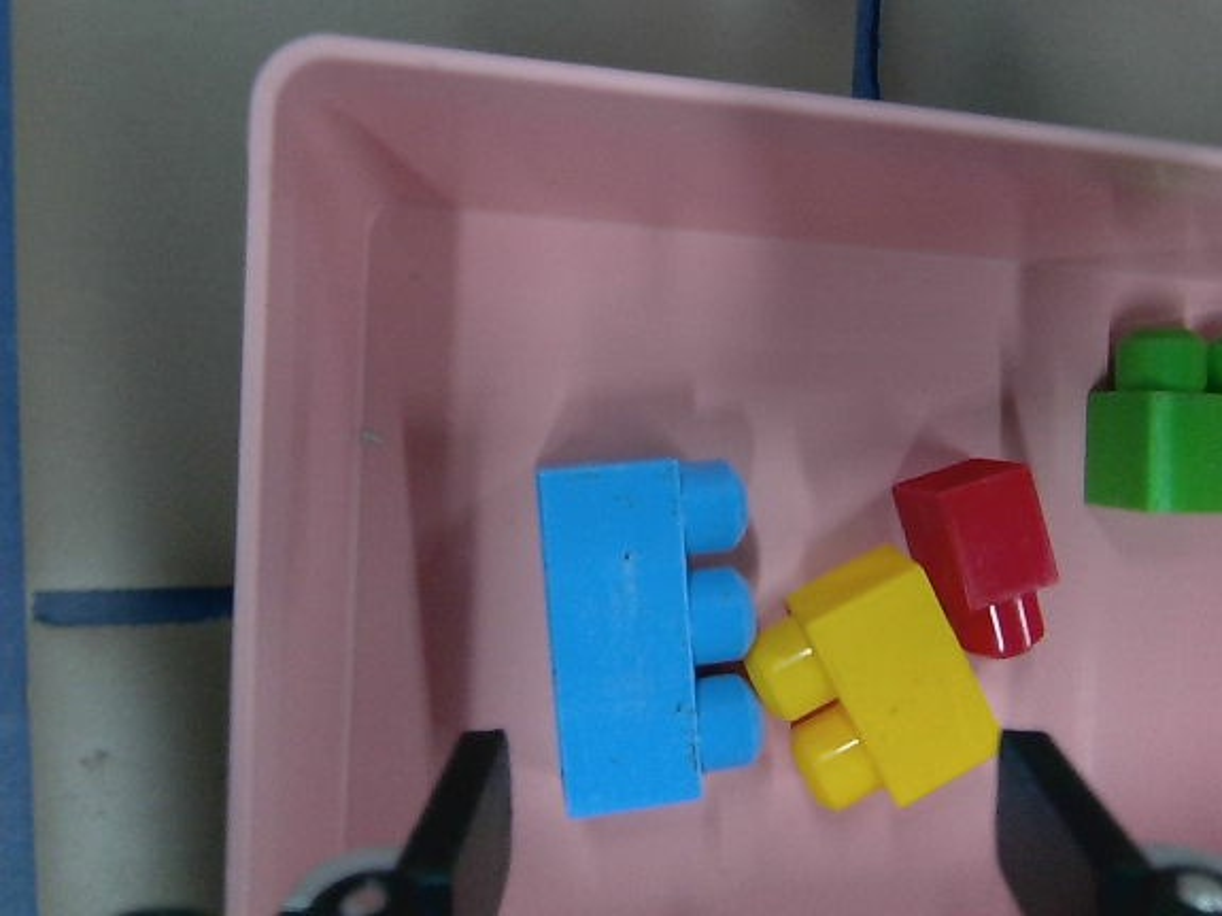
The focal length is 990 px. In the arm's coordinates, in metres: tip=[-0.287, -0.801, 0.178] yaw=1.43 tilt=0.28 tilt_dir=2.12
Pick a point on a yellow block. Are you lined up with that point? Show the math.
Yellow block: at (866, 638)
Going straight down, the gripper lands at: (639, 638)
Gap right in the image ≈ 0.069 m
Gap up in the image ≈ -0.003 m
Image right, in the arm's axes = (cos(yaw), sin(yaw)) = (cos(1.43), sin(1.43)) = (0.140, 0.990)
Image up, in the arm's axes = (-sin(yaw), cos(yaw)) = (-0.990, 0.140)
Move = gap right × image right + gap up × image up = 0.069 × (0.140, 0.990) + (-0.003) × (-0.990, 0.140) = (0.013, 0.068) m
New position = tip + move = (-0.287, -0.801) + (0.013, 0.068) = (-0.274, -0.733) m
Length of the move = √(0.013² + 0.068²) = 0.069 m
Lined up (within 0.02 m)? 0.069 ≥ 0.02, so no
